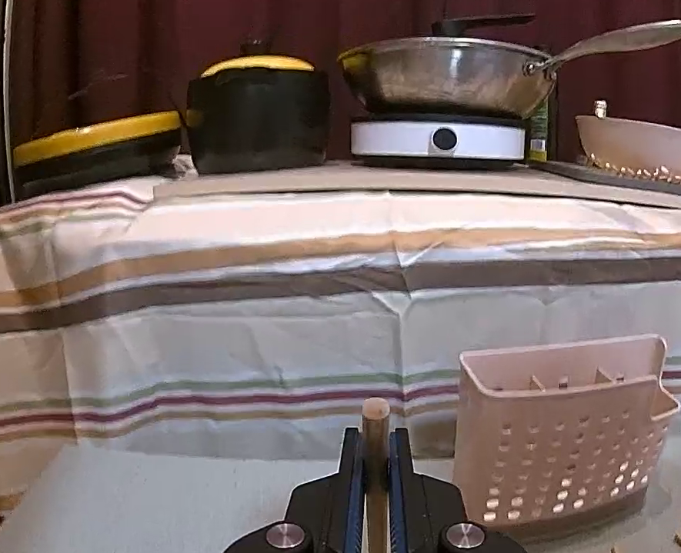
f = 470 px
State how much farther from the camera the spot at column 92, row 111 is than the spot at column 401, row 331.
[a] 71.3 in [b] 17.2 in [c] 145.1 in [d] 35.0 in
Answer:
b
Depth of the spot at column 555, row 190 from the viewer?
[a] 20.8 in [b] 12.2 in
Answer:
a
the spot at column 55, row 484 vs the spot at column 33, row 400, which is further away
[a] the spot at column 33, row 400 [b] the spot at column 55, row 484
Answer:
a
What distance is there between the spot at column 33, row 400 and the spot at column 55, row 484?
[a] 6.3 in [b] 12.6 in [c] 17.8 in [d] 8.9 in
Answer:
d
